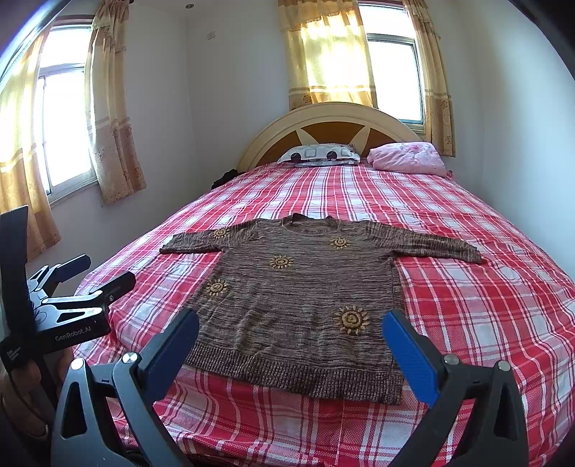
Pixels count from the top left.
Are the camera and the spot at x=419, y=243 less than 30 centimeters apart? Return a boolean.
False
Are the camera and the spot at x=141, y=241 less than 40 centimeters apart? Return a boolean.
False
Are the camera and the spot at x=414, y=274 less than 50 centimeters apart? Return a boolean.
True
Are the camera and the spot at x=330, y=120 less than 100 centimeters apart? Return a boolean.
False
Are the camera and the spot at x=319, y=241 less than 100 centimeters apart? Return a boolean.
True
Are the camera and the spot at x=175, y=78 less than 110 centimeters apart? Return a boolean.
False
